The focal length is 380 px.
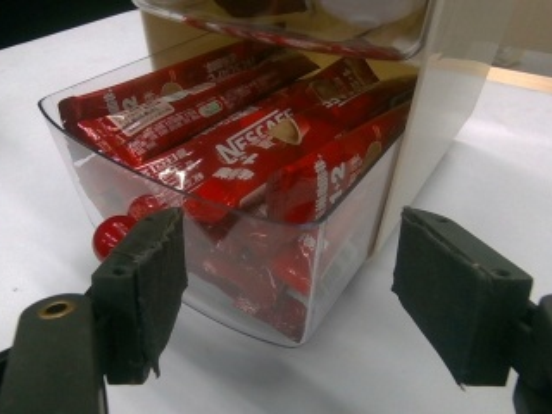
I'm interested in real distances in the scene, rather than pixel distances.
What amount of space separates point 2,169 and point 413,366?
272mm

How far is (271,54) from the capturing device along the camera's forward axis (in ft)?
0.67

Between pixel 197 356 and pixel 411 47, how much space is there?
0.435ft

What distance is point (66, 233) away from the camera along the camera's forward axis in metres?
0.20

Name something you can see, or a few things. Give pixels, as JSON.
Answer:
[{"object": "small red drawer knob", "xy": [114, 235]}]

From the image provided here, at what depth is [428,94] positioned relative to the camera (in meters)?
0.12

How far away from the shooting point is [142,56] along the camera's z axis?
1.294 ft

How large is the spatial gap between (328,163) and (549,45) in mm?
1899

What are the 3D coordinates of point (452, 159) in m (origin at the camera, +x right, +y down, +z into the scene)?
(0.115, -0.031, 0.251)

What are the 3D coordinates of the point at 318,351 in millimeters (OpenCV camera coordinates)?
(17, 58, 152)

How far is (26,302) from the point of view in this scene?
16.6 cm

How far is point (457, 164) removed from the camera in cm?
24.7

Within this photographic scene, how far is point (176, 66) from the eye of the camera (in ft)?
0.58

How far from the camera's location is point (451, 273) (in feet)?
0.26

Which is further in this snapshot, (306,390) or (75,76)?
(75,76)

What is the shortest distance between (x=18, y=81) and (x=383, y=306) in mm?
386

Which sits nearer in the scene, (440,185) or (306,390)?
(306,390)

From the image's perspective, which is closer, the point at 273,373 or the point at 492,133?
the point at 273,373
